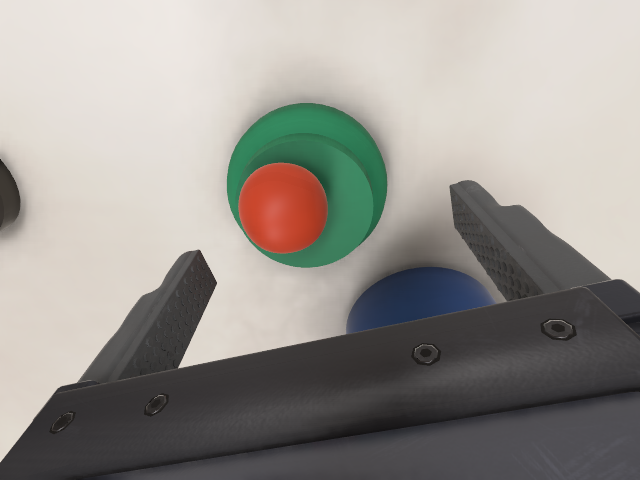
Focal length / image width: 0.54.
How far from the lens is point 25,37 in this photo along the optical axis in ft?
0.638

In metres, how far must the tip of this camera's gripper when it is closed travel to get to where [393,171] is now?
0.094

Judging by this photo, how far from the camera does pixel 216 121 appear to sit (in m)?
0.214

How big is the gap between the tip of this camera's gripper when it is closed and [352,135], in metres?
0.069

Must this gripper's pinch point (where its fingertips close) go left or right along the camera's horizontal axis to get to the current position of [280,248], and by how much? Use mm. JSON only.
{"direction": "left", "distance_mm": 20}

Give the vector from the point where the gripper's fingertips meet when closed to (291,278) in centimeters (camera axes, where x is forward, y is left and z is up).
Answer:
(11.2, 2.3, -3.0)

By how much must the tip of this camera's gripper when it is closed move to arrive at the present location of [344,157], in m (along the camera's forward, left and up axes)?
(0.024, -0.011, 0.041)

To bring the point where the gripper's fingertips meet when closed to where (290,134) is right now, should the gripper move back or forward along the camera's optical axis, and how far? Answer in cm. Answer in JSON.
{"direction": "forward", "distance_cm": 3.1}

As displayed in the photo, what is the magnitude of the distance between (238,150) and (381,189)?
0.085m

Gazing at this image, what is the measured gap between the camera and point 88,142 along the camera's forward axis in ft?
0.728

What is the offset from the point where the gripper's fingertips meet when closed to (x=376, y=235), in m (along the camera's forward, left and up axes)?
(0.093, -0.038, 0.002)

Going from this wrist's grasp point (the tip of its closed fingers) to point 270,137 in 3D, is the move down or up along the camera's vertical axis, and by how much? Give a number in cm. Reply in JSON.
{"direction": "up", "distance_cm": 5.4}

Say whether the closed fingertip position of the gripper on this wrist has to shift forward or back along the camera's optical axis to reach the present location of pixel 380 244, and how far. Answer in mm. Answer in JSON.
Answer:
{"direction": "forward", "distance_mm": 97}

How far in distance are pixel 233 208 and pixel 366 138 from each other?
8.9cm

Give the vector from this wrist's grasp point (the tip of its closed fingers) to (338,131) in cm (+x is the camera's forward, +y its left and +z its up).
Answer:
(3.4, -0.8, 5.7)

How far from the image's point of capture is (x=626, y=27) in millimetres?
186

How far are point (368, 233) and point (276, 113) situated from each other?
3.54 inches

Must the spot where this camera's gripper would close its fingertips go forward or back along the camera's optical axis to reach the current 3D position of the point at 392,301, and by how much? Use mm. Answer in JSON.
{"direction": "forward", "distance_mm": 79}

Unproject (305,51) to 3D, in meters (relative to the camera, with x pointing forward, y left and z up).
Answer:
(0.195, 0.008, 0.104)

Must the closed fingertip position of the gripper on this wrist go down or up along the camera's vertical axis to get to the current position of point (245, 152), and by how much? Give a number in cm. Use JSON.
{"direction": "up", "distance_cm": 4.8}
